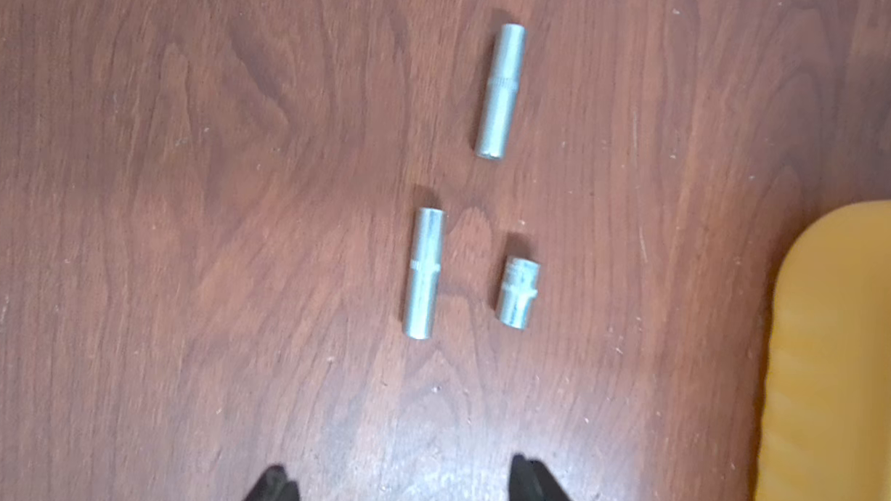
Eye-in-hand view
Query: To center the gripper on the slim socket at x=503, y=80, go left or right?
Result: Right
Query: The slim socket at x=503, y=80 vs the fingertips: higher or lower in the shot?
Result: Higher
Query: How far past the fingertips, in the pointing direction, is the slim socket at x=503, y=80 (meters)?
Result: 0.122 meters
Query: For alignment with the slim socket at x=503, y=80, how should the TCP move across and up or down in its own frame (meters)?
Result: Right 0.035 meters, up 0.039 meters
